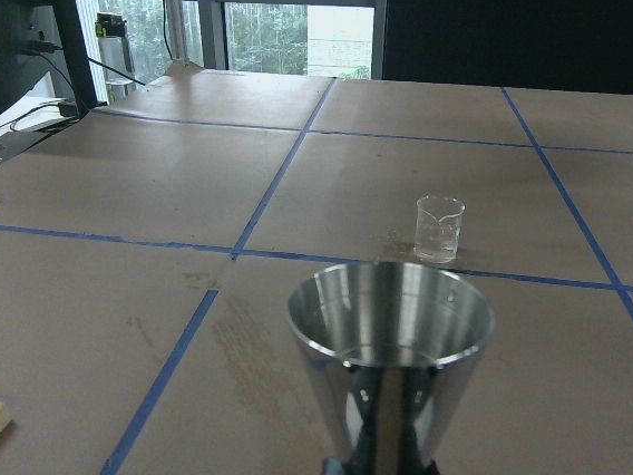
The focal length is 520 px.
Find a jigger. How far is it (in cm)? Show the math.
Location: (372, 391)
Edge pixels: (305, 368), (473, 368)
Apparent span = 473 - 305 = 168 px
Real span ≈ 6.5 cm
Distance from the camera = focal length · real span / apparent span = 520 · 6.5 / 168 = 20.1 cm
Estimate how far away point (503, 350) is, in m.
0.44
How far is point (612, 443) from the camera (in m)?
0.36
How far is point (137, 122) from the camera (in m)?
0.93
